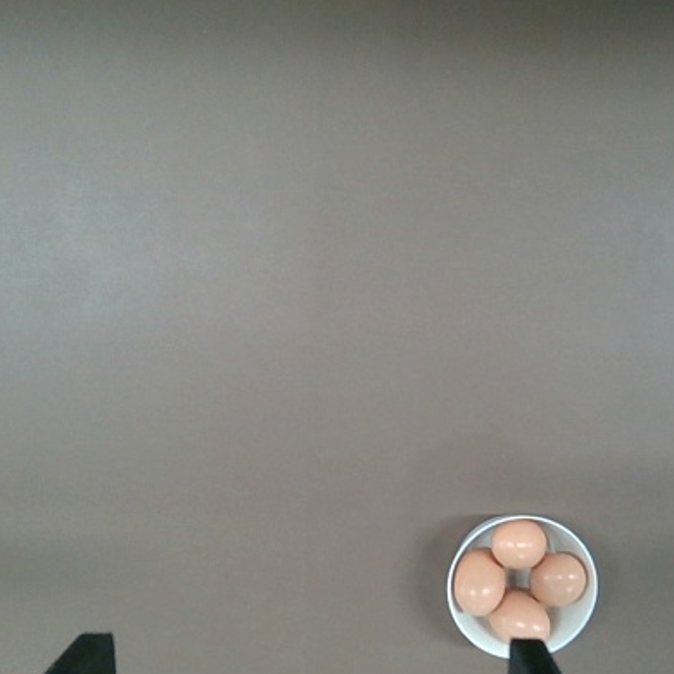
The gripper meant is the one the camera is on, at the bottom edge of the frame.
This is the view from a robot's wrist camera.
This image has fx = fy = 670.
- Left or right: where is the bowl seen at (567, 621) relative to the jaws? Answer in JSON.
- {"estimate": "right"}
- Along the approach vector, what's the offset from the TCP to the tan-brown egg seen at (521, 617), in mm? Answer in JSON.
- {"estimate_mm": 343}
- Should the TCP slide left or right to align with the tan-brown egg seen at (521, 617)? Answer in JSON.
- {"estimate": "right"}
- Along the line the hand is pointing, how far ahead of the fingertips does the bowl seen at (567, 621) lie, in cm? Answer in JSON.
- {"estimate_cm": 35.8}
